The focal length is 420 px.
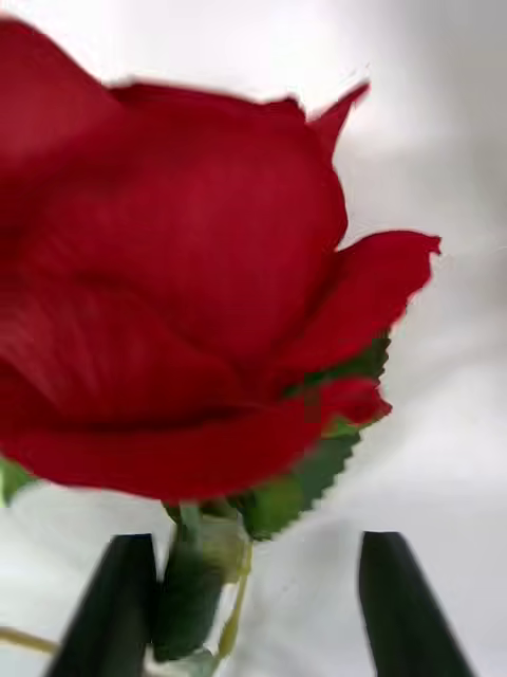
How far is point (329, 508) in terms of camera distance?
0.389 ft

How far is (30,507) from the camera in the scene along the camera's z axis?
13.1 cm

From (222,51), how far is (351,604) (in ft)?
0.51

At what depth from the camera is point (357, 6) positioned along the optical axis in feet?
0.30

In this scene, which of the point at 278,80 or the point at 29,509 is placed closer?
the point at 278,80

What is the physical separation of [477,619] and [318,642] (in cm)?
4.8

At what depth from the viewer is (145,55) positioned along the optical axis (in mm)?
99

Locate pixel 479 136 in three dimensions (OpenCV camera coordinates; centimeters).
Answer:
(5.3, -4.7, 9.4)

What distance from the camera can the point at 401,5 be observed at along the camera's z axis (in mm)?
91

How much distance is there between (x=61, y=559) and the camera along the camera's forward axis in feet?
0.44

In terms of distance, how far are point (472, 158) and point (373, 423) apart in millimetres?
69

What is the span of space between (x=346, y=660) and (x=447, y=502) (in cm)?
6.2

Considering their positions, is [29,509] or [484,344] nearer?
[484,344]

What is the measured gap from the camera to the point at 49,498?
130mm

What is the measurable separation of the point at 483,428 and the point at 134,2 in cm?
13.7

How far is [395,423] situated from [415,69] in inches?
3.37

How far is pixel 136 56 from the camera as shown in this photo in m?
0.10

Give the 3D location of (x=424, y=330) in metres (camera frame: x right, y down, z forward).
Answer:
(0.045, -0.002, 0.105)

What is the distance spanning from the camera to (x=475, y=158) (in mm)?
95

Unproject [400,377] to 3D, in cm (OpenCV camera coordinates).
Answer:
(4.0, 1.0, 10.8)

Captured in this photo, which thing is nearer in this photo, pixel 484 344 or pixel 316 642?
pixel 484 344
